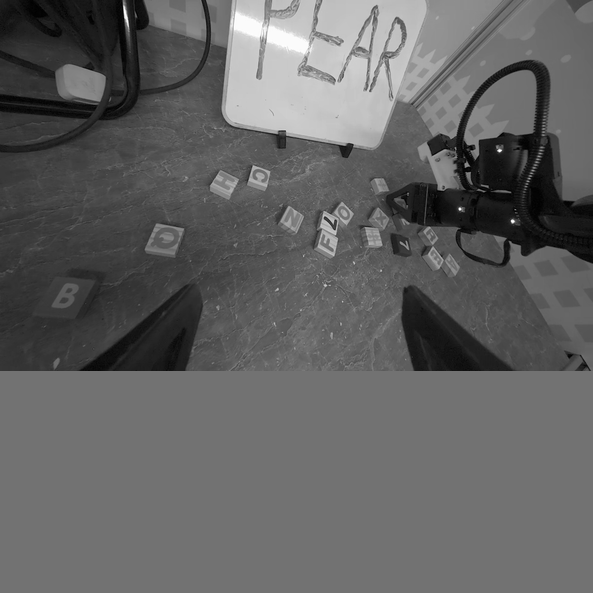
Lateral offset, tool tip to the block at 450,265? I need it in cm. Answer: 29.5 centimetres to the right
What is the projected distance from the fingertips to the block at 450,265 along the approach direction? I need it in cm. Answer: 22.7 centimetres
